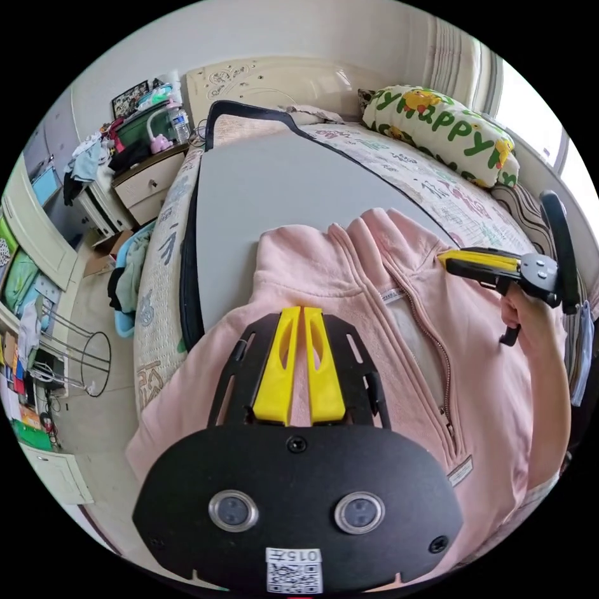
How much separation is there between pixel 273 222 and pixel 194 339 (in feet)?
0.65

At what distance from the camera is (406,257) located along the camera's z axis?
0.643 feet

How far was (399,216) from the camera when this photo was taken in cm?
22.0

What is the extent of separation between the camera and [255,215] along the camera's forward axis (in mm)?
274

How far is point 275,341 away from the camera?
94mm

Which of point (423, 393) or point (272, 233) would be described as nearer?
point (423, 393)

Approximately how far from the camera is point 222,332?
15.4 centimetres

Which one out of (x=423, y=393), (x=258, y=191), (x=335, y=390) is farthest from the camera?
(x=258, y=191)

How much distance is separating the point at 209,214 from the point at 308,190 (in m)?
0.20

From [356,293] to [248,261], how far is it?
0.453 feet

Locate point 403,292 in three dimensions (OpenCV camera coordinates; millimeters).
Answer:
(120, -9, 187)

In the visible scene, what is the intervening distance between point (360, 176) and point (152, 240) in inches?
19.80

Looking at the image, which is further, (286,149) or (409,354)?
(286,149)

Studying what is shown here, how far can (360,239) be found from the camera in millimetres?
205

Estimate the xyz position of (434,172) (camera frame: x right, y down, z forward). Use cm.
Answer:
(54.1, -51.8, 48.4)

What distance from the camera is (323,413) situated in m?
0.06

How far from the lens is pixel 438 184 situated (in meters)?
0.42

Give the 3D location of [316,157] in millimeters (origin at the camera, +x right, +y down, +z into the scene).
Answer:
(50, -423, 434)

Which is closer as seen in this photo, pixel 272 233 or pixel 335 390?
pixel 335 390

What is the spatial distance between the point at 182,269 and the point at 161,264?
7.7cm

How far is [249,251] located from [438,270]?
25.8 cm

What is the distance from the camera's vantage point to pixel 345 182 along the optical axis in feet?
1.13

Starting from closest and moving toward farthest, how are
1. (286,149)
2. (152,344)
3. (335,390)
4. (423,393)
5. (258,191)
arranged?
1. (335,390)
2. (423,393)
3. (152,344)
4. (258,191)
5. (286,149)
